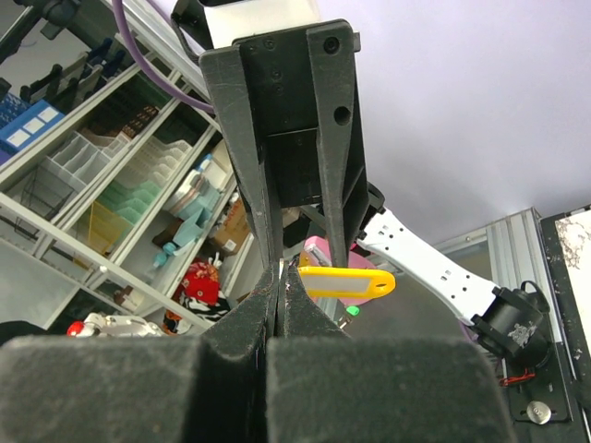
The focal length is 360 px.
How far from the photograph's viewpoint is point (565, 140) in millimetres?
594

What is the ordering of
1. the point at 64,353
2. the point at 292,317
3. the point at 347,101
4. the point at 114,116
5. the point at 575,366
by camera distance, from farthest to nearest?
the point at 114,116 → the point at 575,366 → the point at 347,101 → the point at 292,317 → the point at 64,353

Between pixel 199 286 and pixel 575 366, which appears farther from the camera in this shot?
pixel 199 286

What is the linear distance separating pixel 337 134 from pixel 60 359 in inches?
6.28

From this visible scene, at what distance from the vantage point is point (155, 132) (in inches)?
98.36

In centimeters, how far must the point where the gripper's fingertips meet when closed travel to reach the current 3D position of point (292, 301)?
5.0

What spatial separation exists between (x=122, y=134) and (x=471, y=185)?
2.10m

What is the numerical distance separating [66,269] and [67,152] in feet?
2.16

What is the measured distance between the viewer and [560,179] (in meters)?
0.65

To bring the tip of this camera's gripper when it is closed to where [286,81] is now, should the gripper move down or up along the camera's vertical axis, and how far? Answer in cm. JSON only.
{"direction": "up", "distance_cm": 9.3}

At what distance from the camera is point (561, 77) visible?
0.53 meters

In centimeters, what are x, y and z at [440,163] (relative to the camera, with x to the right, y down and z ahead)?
(27.3, -11.5, 69.5)

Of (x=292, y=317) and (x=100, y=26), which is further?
(x=100, y=26)

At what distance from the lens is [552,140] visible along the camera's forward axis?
1.967ft

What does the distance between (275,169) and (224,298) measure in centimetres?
197.6

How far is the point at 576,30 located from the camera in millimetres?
483

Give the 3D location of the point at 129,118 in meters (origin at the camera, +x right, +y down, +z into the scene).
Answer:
(-1.069, -0.667, 2.288)

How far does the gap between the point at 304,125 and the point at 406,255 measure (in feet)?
1.23

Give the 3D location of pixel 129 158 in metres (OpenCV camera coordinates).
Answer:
(-0.984, -0.381, 2.108)

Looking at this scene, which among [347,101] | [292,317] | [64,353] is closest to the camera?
[64,353]

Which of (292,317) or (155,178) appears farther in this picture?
(155,178)

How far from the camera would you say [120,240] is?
6.314 feet

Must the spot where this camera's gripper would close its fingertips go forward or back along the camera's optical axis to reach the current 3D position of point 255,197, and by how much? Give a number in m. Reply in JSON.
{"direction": "forward", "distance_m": 0.029}

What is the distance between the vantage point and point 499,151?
2.103 ft

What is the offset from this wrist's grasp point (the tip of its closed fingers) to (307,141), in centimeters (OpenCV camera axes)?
(1.1, -6.6, 5.6)

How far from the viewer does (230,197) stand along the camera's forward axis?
2556 mm

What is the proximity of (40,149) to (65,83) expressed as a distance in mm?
638
